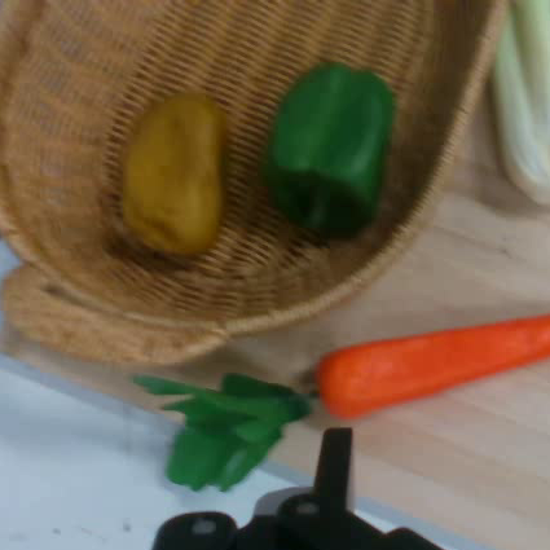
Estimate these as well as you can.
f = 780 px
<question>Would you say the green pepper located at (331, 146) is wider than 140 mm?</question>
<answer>No.</answer>
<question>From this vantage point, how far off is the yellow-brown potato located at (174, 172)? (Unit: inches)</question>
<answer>16.8 in.</answer>
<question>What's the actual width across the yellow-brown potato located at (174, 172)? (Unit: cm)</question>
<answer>5.3 cm.</answer>
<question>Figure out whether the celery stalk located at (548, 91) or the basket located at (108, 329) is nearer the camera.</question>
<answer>The basket.</answer>
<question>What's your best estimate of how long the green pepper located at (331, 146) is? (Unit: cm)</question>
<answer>9.8 cm.</answer>
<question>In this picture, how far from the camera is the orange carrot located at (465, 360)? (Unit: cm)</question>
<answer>42.6 cm.</answer>
